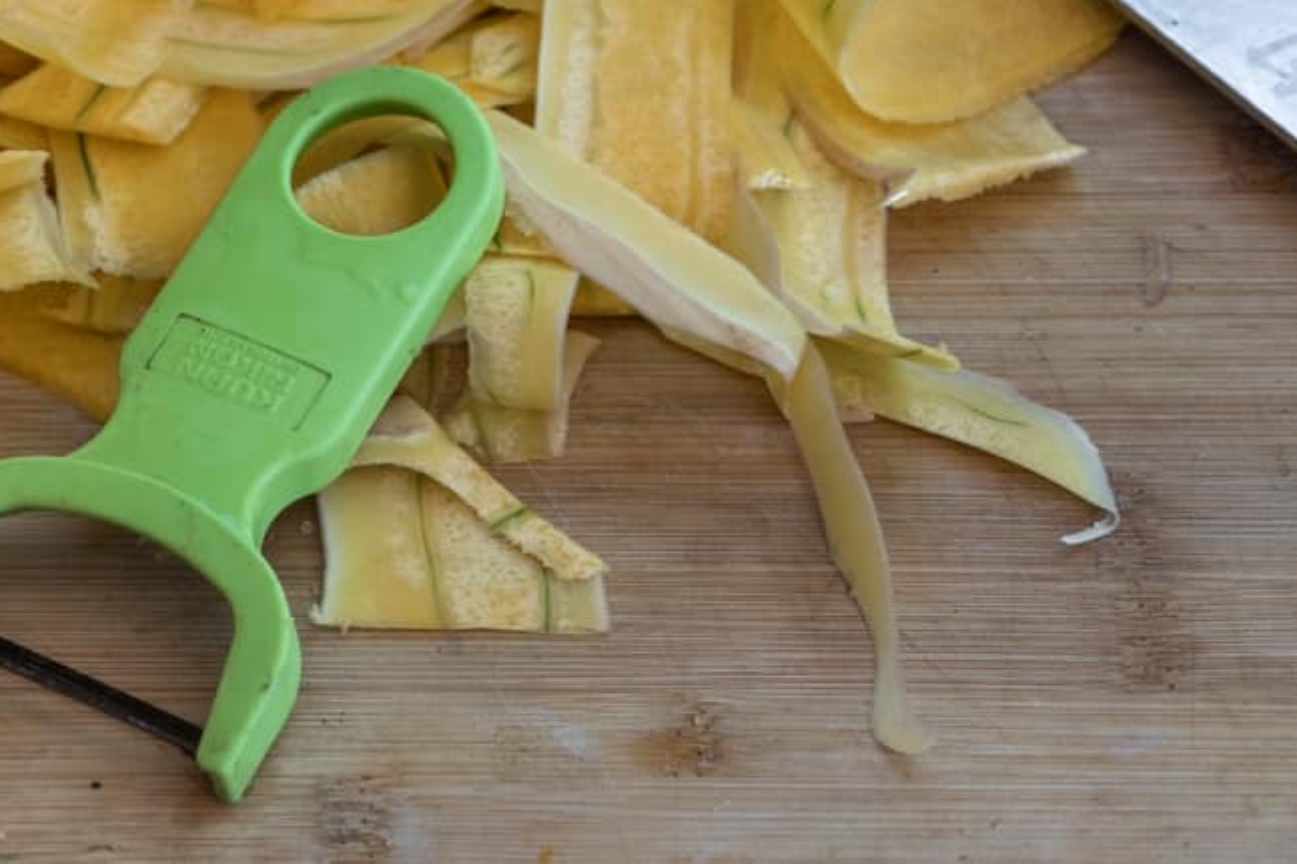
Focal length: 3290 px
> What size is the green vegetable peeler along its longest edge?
10.2 centimetres.
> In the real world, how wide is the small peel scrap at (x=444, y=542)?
2.5 centimetres.
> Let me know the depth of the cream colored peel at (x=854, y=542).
46.5 centimetres.
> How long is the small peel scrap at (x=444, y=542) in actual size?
4.4 centimetres.
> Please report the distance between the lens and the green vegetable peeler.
45.9 centimetres.
